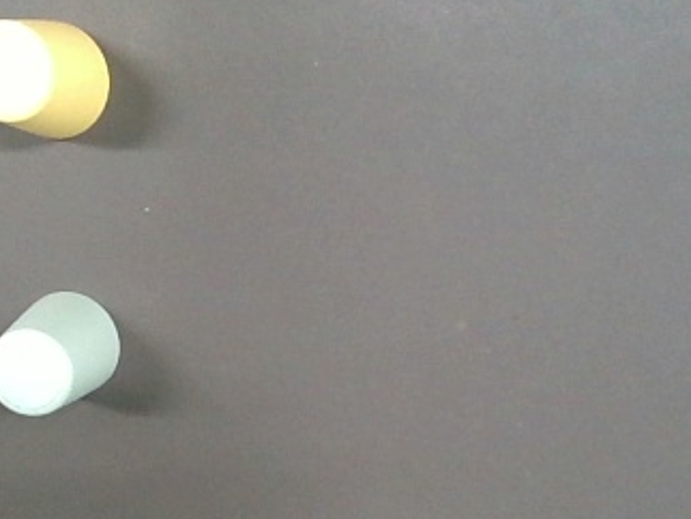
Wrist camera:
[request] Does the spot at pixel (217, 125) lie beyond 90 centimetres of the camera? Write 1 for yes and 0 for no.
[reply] 0
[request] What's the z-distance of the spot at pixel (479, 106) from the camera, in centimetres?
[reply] From where the picture was taken, the spot at pixel (479, 106) is about 56.8 centimetres away.
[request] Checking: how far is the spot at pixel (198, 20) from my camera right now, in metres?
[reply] Seen from the camera, the spot at pixel (198, 20) lies at a depth of 0.556 metres.
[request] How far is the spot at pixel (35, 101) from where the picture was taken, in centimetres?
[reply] The camera sees the spot at pixel (35, 101) at a depth of 48.4 centimetres.
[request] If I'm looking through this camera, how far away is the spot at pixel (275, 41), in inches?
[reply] The spot at pixel (275, 41) has a depth from the camera of 22.0 inches.
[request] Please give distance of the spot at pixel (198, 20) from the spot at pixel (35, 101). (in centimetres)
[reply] The actual distance between the spot at pixel (198, 20) and the spot at pixel (35, 101) is close to 12.8 centimetres.
